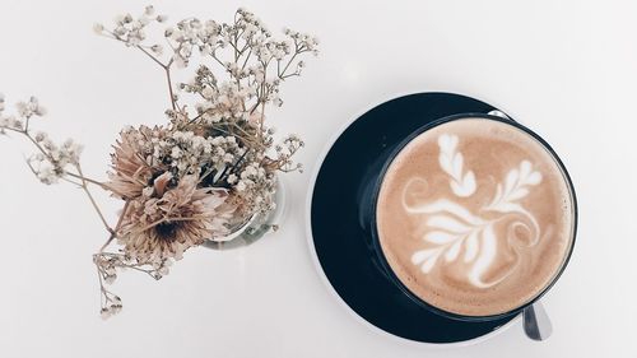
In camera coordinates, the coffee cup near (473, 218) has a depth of 0.51 m.
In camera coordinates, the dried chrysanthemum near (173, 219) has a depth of 0.44 m.
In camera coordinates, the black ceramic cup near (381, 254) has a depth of 0.50 m.
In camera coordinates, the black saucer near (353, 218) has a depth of 0.55 m.
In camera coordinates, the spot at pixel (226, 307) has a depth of 0.57 m.
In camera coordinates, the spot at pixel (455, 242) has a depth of 0.51 m.
